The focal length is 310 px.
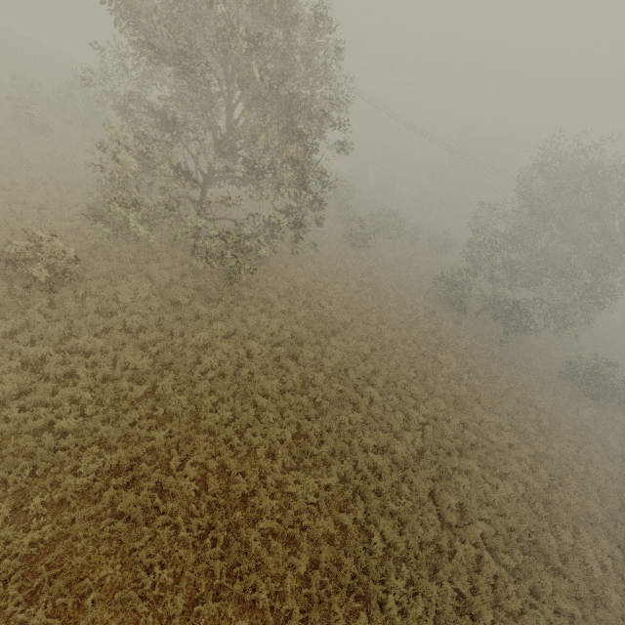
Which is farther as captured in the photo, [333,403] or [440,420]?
[440,420]

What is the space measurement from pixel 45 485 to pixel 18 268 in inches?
318

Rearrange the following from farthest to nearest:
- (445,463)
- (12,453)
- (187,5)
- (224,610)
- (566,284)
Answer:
(566,284), (445,463), (187,5), (12,453), (224,610)

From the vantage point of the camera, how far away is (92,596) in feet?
22.7

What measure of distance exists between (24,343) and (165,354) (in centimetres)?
440

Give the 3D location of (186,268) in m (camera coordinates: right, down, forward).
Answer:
(-6.84, -2.40, 16.89)

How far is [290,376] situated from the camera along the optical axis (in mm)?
14648

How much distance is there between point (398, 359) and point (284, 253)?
11.0 meters

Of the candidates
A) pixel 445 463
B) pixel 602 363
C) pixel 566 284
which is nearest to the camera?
pixel 445 463

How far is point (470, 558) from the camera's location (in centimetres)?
1127

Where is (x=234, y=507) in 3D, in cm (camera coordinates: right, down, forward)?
(-240, 603, 968)

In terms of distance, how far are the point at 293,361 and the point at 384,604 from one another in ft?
30.4

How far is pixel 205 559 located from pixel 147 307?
9852 millimetres

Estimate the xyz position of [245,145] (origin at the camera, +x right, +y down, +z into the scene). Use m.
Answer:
(-2.76, -6.88, 12.91)

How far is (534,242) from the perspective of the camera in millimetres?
24781

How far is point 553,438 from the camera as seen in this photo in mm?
18969

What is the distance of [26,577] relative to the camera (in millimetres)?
6809

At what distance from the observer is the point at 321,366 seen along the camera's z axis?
52.4 feet

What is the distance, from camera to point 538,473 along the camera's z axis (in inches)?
643

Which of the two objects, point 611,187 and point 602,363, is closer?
point 611,187

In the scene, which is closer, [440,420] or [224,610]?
[224,610]

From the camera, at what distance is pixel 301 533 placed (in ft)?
32.0
